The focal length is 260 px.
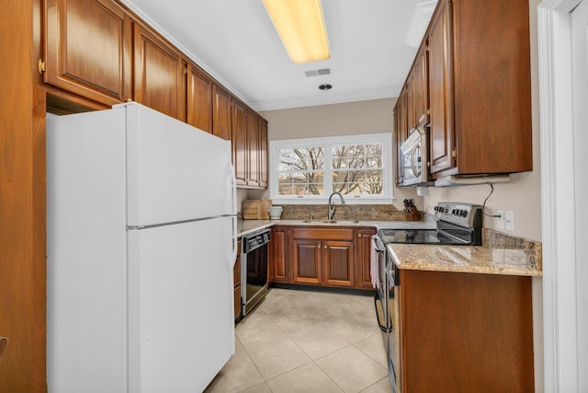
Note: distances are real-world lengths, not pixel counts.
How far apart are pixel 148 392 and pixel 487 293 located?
167 cm

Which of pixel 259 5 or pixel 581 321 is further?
pixel 259 5

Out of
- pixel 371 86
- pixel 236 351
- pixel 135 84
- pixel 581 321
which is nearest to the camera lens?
pixel 581 321

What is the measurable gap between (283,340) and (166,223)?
1.55 metres

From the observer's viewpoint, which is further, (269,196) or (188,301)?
(269,196)

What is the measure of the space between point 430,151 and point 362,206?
188 cm

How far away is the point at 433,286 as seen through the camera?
4.41ft

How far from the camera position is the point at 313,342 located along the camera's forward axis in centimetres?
223

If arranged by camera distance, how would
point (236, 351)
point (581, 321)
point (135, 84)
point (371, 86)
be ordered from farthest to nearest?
point (371, 86) → point (236, 351) → point (135, 84) → point (581, 321)

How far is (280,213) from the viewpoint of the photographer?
390 cm

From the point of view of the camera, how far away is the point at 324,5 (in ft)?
6.61

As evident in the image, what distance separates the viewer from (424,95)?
6.73 feet

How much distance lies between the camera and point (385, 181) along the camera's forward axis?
378cm

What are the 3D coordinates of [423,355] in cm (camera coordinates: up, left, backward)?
(-81, -66, -134)

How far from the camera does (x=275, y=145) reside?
4191 mm

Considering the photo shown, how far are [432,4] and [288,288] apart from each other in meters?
3.26

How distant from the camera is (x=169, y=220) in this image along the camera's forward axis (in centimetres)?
133

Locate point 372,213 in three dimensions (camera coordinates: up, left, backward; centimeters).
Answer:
(-24, -112, -377)

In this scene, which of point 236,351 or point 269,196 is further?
point 269,196

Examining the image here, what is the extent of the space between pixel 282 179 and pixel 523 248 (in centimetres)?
320

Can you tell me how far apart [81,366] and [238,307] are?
138 centimetres

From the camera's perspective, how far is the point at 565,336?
1136 mm

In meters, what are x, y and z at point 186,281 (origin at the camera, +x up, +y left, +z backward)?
(-0.46, 0.59, -1.44)
